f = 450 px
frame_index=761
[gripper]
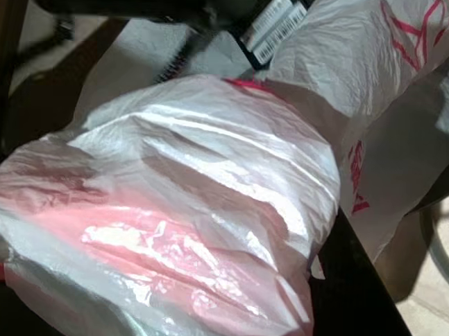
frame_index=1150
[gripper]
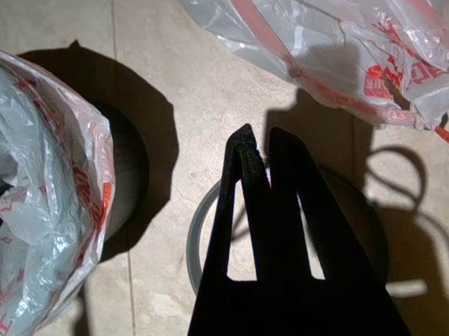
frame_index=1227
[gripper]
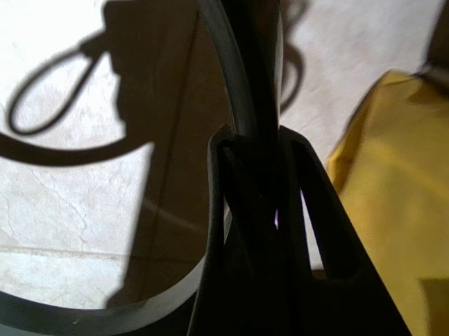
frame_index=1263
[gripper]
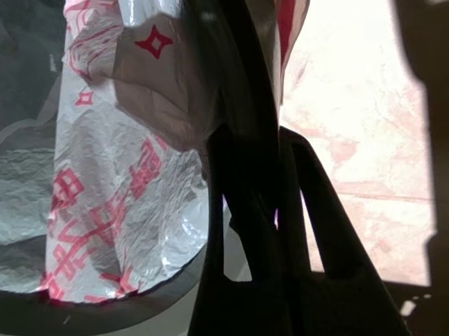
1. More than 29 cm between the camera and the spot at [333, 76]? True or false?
True.
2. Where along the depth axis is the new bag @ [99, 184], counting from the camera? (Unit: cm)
18.5
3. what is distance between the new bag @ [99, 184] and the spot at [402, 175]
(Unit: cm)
36.9
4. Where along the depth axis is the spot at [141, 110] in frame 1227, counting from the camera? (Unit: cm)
39.2
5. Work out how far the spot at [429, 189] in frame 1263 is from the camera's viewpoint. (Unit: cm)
47.3
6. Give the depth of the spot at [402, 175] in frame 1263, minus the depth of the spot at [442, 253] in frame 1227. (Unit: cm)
14.7
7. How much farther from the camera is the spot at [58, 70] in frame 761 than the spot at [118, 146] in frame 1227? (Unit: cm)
33.3
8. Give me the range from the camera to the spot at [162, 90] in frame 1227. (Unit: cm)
38.8
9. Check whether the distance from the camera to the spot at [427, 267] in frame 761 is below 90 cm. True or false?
True.
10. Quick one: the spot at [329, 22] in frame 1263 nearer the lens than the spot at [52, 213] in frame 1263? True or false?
False.
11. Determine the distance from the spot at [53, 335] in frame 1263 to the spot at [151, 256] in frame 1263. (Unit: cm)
6.0
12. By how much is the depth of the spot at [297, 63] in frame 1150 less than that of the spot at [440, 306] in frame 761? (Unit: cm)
9.1
